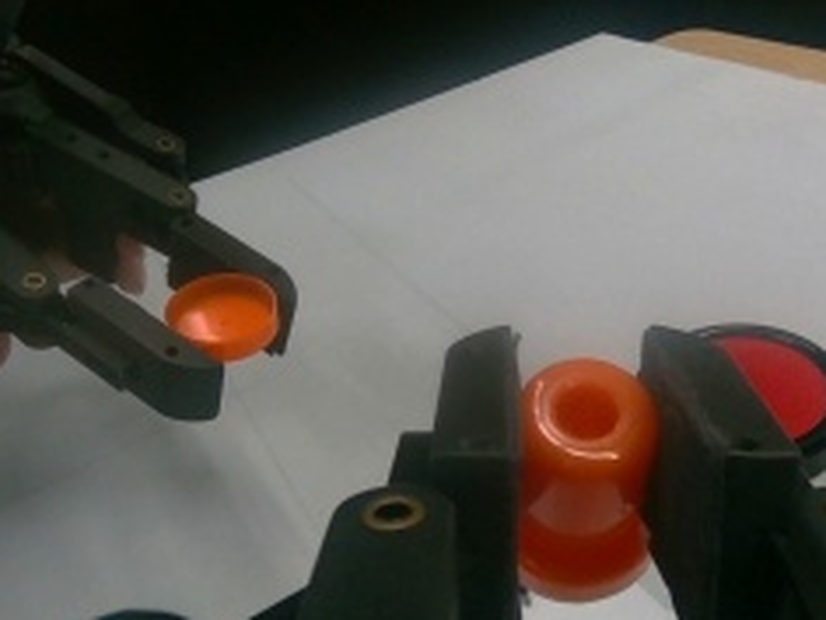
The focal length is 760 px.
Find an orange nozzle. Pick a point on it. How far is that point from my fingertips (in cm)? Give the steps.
Where the fingertips would meet: at (573, 393), depth ≈ 11.2 cm
Orange nozzle: at (222, 306), depth ≈ 19.2 cm
Ahead = object depth − fingertip depth = 19.2 − 11.2 = 8.0 cm
Right of the fingertips ≈ -8.2 cm
Down from the fingertips ≈ -1.7 cm
Distance = √(ahead² + right² + down²) = √(8.0² + (-8.2)² + (-1.7)²) = 11.6 cm
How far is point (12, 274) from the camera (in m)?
0.174
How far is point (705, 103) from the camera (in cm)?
47.3
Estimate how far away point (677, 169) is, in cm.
40.8
